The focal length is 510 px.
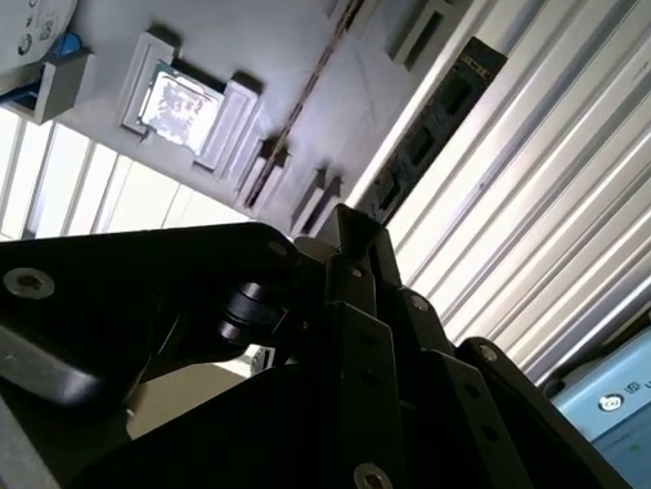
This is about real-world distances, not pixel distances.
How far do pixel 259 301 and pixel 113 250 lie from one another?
3.0 centimetres

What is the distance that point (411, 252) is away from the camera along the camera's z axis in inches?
13.11

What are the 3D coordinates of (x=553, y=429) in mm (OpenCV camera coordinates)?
(43, 35, 94)

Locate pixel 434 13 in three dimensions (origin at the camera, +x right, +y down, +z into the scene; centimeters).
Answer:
(5.1, -10.7, 23.8)

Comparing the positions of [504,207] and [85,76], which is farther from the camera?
[504,207]

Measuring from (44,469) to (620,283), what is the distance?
366 millimetres

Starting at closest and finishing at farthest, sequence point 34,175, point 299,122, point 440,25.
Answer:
point 440,25, point 299,122, point 34,175

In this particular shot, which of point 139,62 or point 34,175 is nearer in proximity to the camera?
point 139,62

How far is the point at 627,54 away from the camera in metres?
0.27

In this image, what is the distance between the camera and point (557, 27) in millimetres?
263

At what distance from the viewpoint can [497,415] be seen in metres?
0.09

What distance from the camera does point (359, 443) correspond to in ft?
0.22

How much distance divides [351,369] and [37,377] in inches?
1.75

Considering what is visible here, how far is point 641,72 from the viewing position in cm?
27.3

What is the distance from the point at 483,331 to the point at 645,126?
166 millimetres

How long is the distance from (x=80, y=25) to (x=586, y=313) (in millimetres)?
360

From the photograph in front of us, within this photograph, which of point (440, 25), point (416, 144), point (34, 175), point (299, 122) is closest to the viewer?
point (416, 144)

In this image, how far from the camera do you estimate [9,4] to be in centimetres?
20.1

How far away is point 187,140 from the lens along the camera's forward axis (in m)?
0.28

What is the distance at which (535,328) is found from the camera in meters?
0.36

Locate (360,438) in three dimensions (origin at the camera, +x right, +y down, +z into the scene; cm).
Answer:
(0.5, 2.6, 6.7)

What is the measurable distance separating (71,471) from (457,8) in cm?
26.1

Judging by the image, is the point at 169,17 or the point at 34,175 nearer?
the point at 169,17
